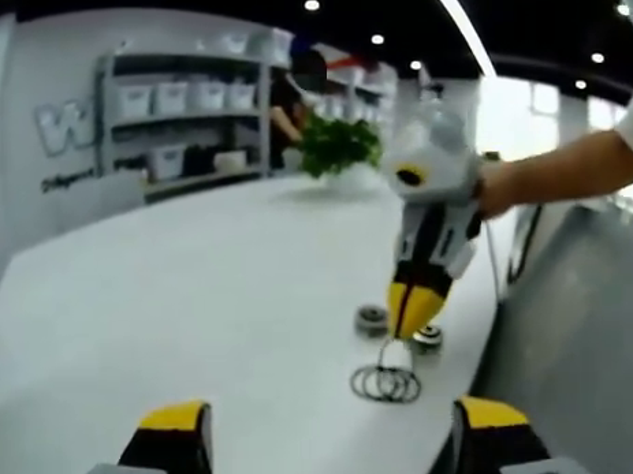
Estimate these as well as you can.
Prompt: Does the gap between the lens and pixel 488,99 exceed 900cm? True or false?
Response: False

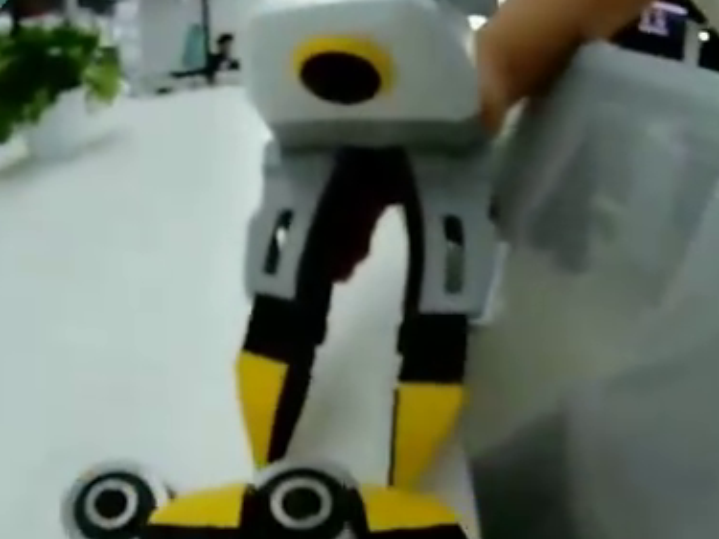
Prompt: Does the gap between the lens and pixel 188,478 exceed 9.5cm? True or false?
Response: True

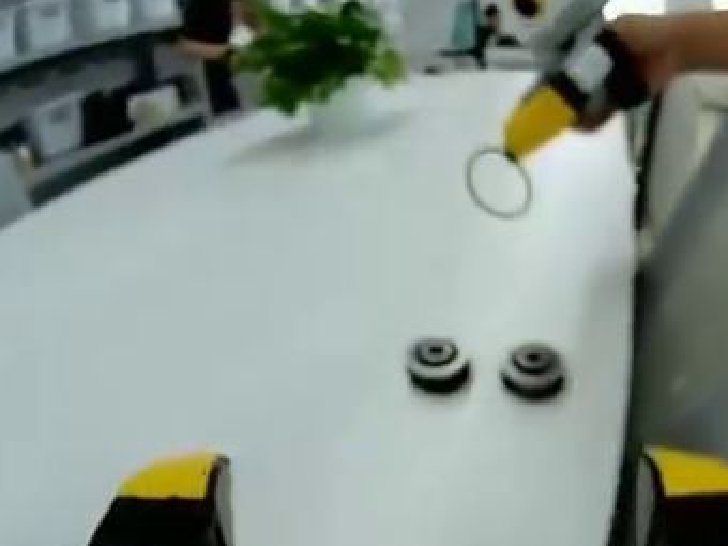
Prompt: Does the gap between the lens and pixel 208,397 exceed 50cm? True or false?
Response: False

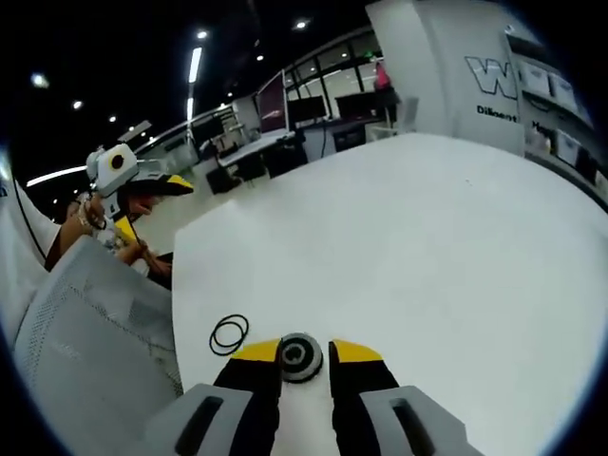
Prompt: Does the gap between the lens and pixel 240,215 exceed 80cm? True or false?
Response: False

